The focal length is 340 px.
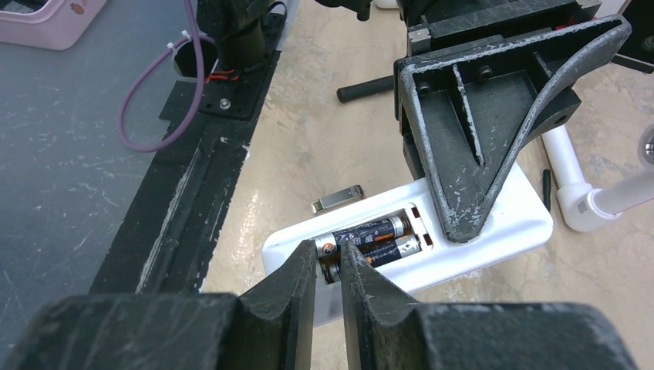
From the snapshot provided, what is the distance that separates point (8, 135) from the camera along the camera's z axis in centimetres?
41.0

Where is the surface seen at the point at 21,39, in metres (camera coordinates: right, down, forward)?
(-0.436, -0.210, 0.465)

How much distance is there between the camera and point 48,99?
0.435m

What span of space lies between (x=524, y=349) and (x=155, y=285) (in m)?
0.369

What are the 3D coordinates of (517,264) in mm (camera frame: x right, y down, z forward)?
(191, 77, 345)

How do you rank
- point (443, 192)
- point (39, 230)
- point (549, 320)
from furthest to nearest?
point (39, 230) > point (443, 192) > point (549, 320)

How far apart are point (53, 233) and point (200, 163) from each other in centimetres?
16.9

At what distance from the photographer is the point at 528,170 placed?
1.289 feet

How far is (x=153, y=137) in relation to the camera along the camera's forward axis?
0.411 metres

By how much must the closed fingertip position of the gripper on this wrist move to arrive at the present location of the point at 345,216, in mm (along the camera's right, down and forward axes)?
(7, -13, 10)

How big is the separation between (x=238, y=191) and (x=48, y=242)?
20.4 centimetres

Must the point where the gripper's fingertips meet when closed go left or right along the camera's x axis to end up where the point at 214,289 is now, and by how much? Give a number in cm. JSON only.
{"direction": "left", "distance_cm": 11.6}

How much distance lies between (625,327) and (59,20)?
760mm

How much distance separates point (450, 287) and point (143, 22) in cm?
56.1

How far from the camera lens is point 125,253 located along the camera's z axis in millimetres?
347

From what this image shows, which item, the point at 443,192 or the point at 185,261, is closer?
the point at 443,192

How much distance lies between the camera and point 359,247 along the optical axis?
15.1 cm

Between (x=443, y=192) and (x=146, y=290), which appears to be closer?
(x=443, y=192)

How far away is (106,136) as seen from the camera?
410 millimetres

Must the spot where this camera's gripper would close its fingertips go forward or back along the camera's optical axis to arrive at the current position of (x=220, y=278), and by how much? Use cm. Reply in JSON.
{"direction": "forward", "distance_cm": 18.7}

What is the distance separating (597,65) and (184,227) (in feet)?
1.198

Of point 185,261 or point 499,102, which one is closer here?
point 499,102

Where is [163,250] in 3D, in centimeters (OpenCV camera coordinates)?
(-17.7, 6.4, 34.8)

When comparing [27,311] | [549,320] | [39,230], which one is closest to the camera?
[549,320]

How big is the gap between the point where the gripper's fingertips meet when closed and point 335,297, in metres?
0.022

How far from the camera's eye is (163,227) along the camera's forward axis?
35.9 centimetres

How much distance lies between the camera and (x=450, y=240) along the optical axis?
140 millimetres
